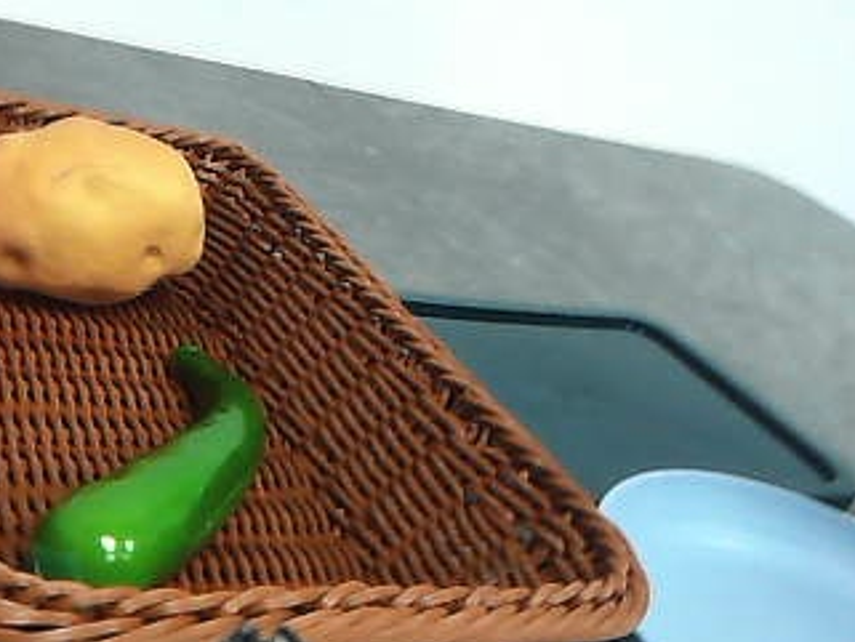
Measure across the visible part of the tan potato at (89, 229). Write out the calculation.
True span ≈ 6.7 cm
Edge pixels: (67, 117), (105, 305)
Apparent span = √((105 − 67)² + (305 − 117)²) = 192 px
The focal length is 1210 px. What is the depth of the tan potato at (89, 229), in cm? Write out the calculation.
Depth = focal length × true span / apparent span = 1210 × 6.7 / 192 = 42.2 cm
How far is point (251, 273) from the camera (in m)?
0.470
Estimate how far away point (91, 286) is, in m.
0.425
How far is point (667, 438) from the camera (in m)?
0.555
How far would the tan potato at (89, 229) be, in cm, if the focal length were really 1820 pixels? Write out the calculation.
Depth = focal length × true span / apparent span = 1820 × 6.7 / 192 = 63.5 cm
